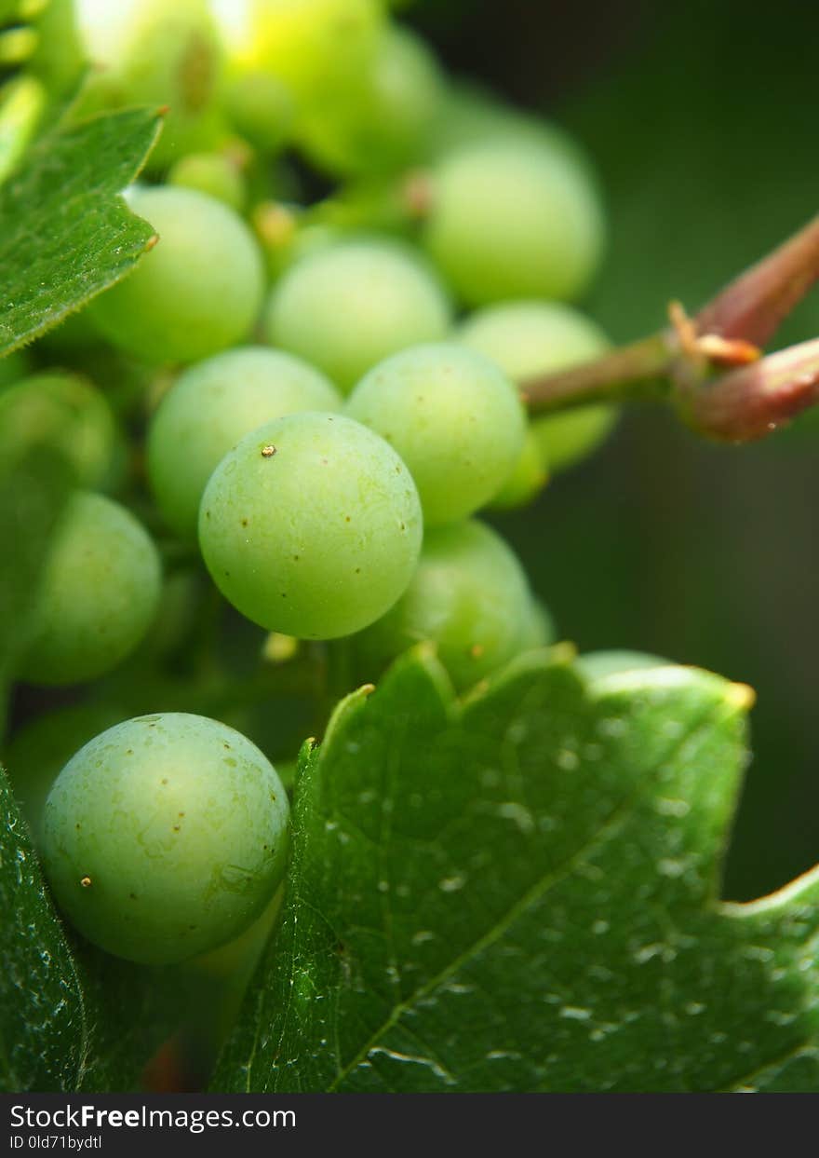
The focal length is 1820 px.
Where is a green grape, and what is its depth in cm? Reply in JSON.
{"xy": [166, 837], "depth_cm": 9.5}
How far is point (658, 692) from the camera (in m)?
0.090
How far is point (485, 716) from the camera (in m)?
0.090
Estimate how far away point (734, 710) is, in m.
0.090
